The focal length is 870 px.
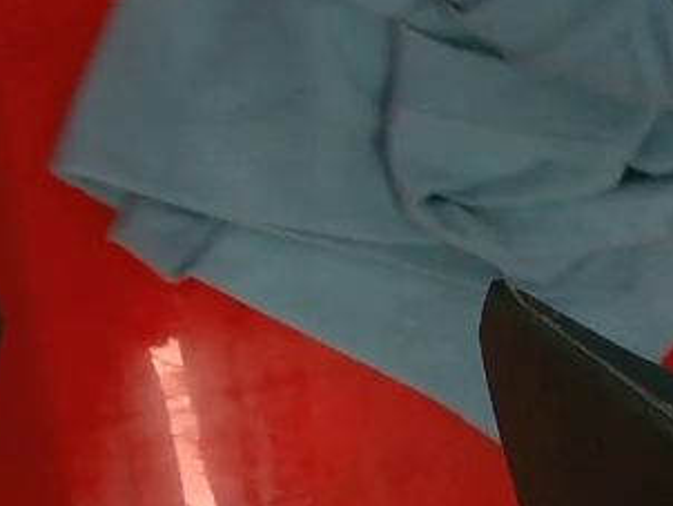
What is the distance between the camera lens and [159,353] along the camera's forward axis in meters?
0.273

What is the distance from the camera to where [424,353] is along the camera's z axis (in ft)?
0.936

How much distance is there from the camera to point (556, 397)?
0.120 m

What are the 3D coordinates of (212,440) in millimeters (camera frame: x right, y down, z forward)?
(-40, 60, 281)

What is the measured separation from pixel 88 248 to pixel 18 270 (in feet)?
0.071

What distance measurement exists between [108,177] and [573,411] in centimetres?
16.7

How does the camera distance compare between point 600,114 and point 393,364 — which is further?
point 393,364

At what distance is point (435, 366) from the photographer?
0.941ft

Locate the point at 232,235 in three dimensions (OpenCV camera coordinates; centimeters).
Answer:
(-3.2, -0.6, 26.2)

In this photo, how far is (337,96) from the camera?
0.834ft

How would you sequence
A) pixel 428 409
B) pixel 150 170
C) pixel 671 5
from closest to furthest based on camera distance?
pixel 671 5 < pixel 150 170 < pixel 428 409

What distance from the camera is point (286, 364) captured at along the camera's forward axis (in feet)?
0.933

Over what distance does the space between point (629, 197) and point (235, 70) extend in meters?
0.122

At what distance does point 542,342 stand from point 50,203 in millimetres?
178

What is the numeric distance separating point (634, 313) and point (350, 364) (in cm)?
9.0

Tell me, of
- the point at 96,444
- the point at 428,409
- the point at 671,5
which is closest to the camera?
the point at 671,5

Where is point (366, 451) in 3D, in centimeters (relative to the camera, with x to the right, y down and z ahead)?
(0.9, 6.5, 29.6)

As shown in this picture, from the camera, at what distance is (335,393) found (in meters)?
0.290

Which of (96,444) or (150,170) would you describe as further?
(96,444)

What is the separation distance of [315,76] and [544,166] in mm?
72

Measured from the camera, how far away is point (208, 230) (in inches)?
10.20

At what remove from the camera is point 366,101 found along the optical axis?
0.840 ft

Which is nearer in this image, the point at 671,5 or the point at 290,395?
the point at 671,5
